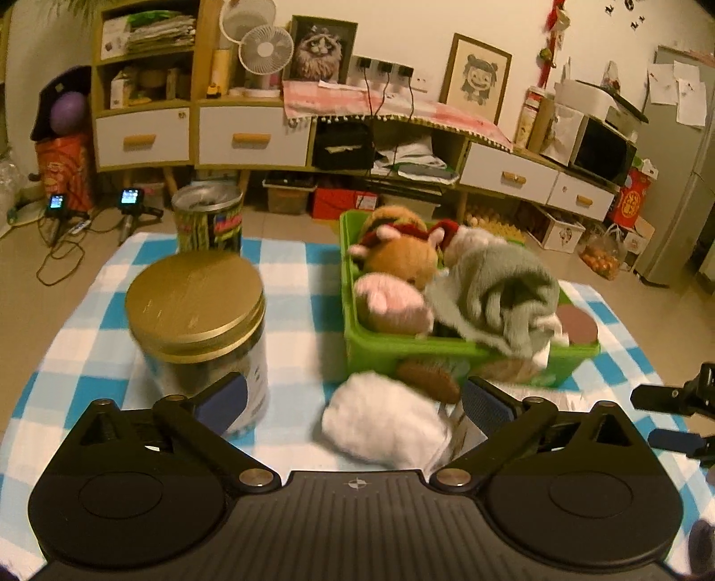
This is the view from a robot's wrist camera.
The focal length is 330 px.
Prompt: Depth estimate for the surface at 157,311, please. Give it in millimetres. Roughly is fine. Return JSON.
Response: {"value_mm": 149}

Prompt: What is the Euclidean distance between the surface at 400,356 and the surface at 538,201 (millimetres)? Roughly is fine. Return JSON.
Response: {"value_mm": 1323}

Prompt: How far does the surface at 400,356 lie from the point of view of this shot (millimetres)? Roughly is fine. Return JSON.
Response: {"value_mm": 224}

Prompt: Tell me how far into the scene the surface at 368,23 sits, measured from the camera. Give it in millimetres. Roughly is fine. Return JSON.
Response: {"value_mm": 916}

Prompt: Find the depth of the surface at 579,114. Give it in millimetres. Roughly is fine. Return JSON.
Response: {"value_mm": 981}

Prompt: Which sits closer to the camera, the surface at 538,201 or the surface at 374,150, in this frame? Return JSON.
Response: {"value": "surface at 374,150"}

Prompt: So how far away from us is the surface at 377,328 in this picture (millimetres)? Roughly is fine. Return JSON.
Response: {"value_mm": 224}

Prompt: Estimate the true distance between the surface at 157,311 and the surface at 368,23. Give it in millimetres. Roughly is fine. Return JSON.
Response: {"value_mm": 1297}

